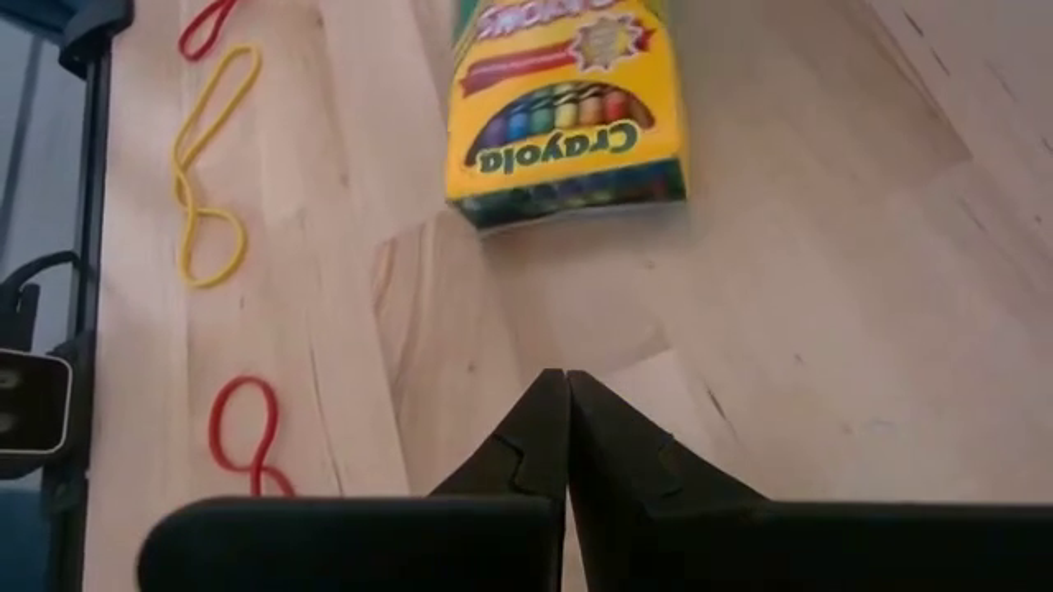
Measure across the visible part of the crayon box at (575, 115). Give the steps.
True size ≈ 7.4 cm
Edge pixels: (449, 115), (683, 115)
Size in pixels = 683 - 449 = 234 px
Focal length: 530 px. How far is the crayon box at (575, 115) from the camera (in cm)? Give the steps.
Distance = focal length × true size / size in pixels = 530 × 7.4 / 234 = 16.8 cm
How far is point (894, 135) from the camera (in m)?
0.149
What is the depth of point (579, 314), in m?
0.165
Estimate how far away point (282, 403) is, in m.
0.196
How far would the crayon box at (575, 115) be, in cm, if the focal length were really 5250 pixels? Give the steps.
Distance = focal length × true size / size in pixels = 5250 × 7.4 / 234 = 166.0 cm
